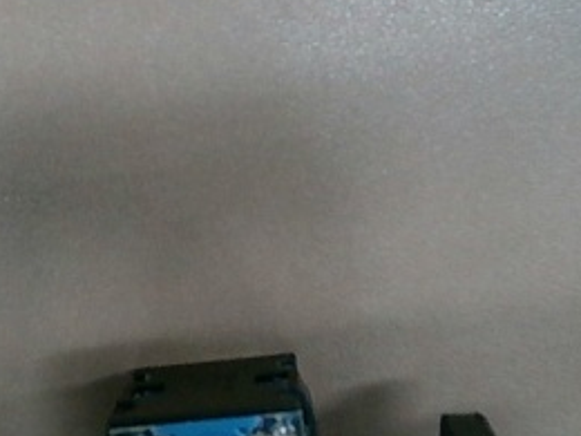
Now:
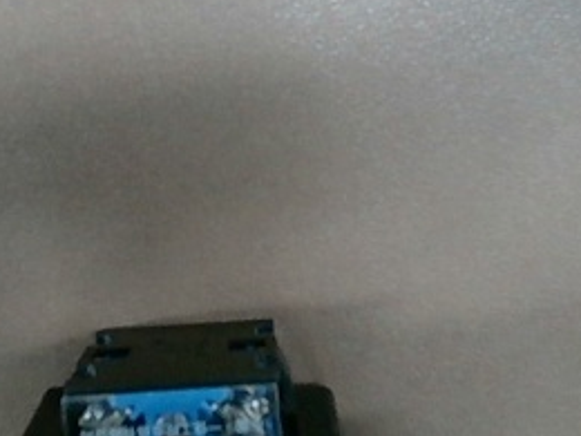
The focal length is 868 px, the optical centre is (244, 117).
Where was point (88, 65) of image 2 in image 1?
[106, 110]
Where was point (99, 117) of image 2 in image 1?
[118, 158]
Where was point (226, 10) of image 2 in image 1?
[236, 54]
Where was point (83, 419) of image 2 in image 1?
moved
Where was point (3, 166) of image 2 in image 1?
[29, 206]
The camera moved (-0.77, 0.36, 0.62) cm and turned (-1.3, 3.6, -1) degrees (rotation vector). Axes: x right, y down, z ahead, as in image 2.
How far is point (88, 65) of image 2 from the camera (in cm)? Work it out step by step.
In image 1: (106, 110)
Lens distortion: small
With the camera's turn undone = (106, 110) rotated by (1.3, -3.6, 1) degrees = (50, 87)
Shift in x = 50 - 88 = -38 px
Pixels from centre = 50 - 244 = -194 px
Depth = (focal length * move right - pixels from centre * move ahead) / shift = (868 * (-0.77) - (-194) * 0.62) / (-38) = (-668.36 - (-120.28)) / (-38) = -548.08 / (-38) = 14.4 cm
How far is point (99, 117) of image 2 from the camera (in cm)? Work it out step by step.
In image 1: (118, 158)
Lens distortion: small
With the camera's turn undone = (118, 158) rotated by (1.3, -3.6, 1) degrees = (61, 136)
Shift in x = 61 - 99 = -38 px
Pixels from centre = 61 - 244 = -183 px
Depth = (focal length * move right - pixels from centre * move ahead) / shift = (868 * (-0.77) - (-183) * 0.62) / (-38) = (-668.36 - (-113.46)) / (-38) = -554.9 / (-38) = 14.6 cm
